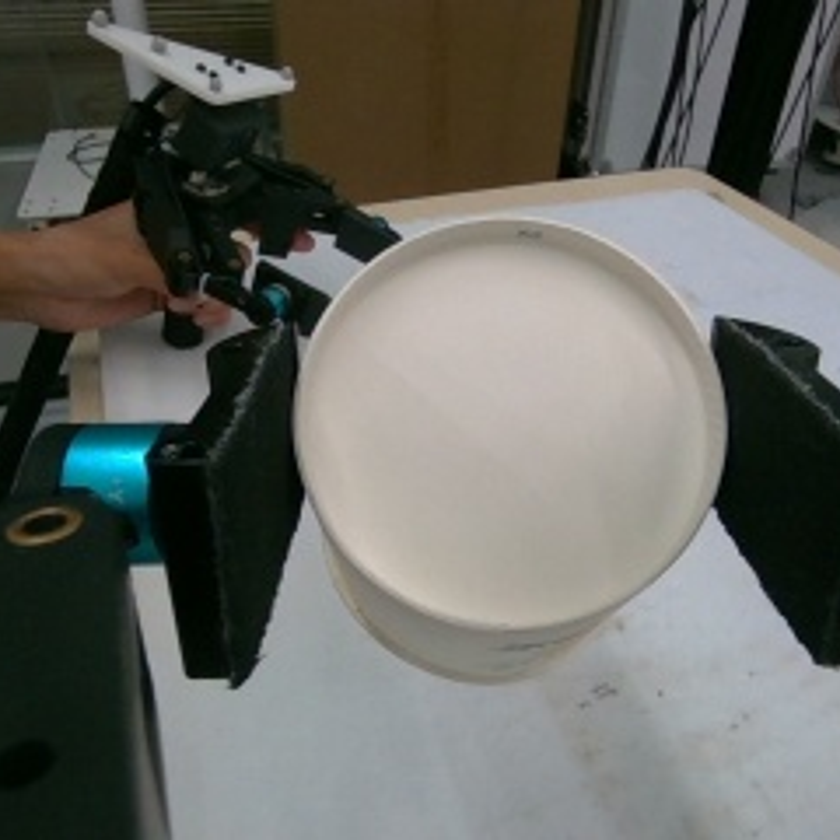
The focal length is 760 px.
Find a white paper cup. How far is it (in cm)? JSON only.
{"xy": [509, 421], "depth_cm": 10.1}
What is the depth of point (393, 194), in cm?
199.9
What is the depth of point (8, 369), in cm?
157.9
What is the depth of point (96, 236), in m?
0.384
